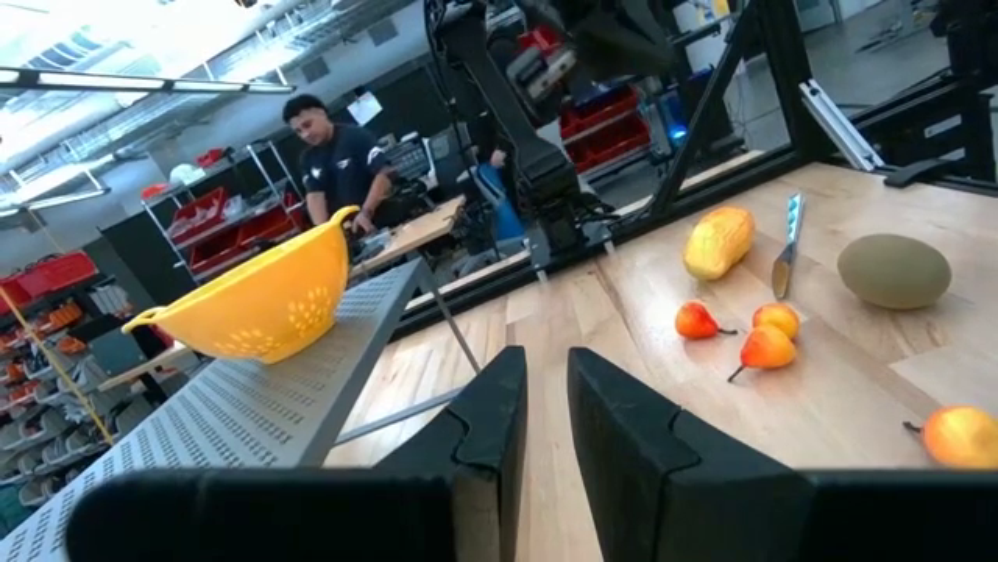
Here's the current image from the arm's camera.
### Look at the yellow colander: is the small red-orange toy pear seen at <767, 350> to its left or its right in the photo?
right

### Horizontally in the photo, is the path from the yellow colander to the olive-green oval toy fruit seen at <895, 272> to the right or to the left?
right

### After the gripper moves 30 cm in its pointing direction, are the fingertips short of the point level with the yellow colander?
No

